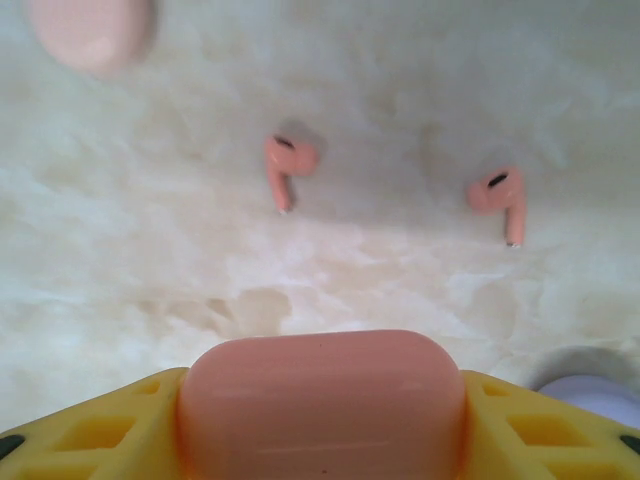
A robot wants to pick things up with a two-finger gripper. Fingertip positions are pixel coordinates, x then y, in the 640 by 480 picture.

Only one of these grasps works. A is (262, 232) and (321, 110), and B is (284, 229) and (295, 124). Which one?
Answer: B

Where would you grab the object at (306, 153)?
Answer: [[267, 108], [314, 236]]

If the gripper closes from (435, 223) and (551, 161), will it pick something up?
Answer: Yes

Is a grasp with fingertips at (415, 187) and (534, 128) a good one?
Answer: No

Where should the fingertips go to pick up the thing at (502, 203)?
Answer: [[477, 266], [524, 141]]

